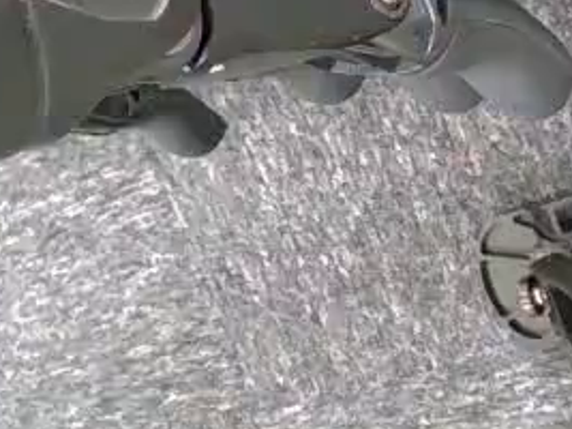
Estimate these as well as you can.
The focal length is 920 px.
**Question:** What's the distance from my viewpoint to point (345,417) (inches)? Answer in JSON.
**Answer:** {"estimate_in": 25.4}

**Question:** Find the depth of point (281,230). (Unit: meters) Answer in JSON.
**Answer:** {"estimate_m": 0.642}

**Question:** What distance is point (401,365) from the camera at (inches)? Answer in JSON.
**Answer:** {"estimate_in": 24.1}

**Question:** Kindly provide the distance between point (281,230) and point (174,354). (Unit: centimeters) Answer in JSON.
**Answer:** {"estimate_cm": 15.5}

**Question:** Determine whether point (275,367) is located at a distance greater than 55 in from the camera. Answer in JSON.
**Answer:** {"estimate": false}

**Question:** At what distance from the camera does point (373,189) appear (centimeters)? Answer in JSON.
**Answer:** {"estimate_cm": 59.4}

